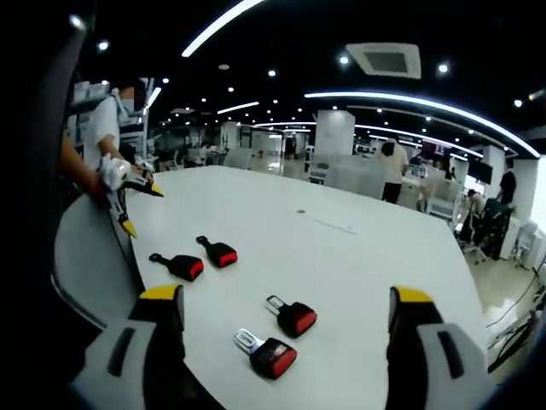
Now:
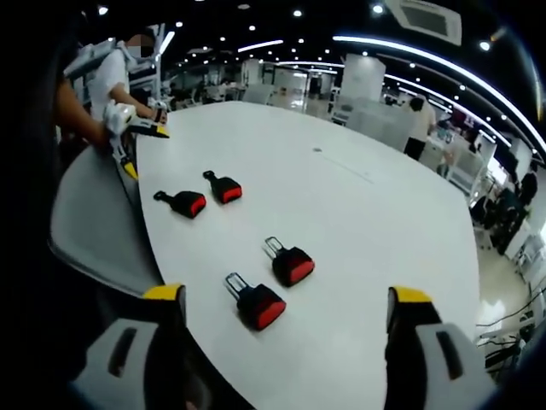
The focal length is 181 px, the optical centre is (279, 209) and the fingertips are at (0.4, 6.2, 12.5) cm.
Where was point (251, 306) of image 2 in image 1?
[264, 357]
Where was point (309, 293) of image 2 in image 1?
[316, 342]
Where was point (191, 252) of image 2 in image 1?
[195, 313]
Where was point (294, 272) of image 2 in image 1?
[300, 324]
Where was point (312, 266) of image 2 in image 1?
[315, 317]
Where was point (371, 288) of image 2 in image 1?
[371, 329]
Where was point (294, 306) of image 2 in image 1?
[304, 355]
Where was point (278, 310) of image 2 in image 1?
[291, 358]
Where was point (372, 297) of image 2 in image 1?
[375, 335]
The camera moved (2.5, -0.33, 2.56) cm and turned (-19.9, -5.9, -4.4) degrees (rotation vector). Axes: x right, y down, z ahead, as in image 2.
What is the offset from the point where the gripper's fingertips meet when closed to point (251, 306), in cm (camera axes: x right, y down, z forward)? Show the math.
Same point in image 1: (264, 357)
Lens distortion: too large to triangulate
Estimated depth ≈ 19.3 cm
Right of the camera ≈ -3.3 cm
Down from the camera ≈ 11.6 cm
From the fingertips = (right, down, depth) - fingertips = (-3.3, 11.6, 19.3) - (0.4, 6.2, 12.5) = (-3.7, 5.4, 6.8) cm
Between the fingers? no
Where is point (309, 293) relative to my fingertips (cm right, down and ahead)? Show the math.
Same point in image 1: (316, 342)
Lens distortion: too large to triangulate
Estimated depth ≈ 23.9 cm
Right of the camera ≈ 4.4 cm
Down from the camera ≈ 12.1 cm
From the fingertips = (right, down, depth) - fingertips = (4.4, 12.1, 23.9) - (0.4, 6.2, 12.5) = (4.0, 5.9, 11.4) cm
Between the fingers? no
